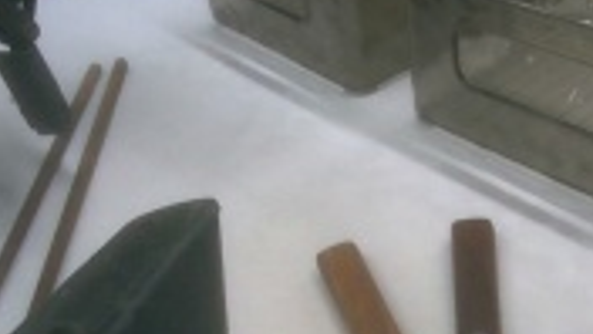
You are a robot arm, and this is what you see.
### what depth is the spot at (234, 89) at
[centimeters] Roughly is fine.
41 cm

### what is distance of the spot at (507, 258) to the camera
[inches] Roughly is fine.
10 in

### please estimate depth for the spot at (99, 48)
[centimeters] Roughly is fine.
48 cm

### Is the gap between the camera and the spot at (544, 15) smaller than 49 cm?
yes

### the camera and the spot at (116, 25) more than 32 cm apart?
yes

